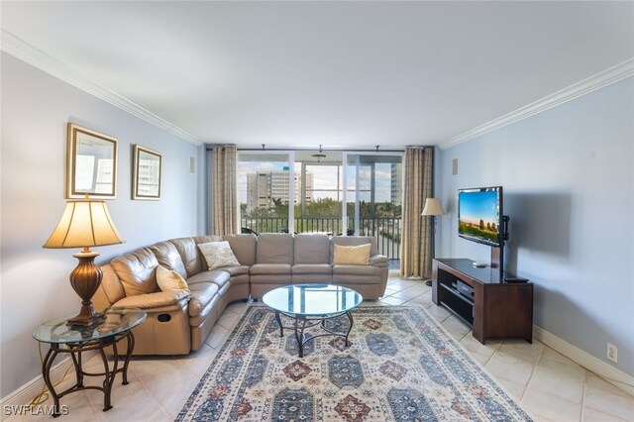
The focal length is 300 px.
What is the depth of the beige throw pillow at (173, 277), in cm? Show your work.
Opposite edges: (156, 282), (187, 283)
Actual size ≈ 28.9 cm
Size in pixels = √((187 − 156)² + (283 − 282)²) = 31 px
Depth = focal length × actual size ÷ size in pixels = 300 × 28.9 ÷ 31 = 279.7 cm
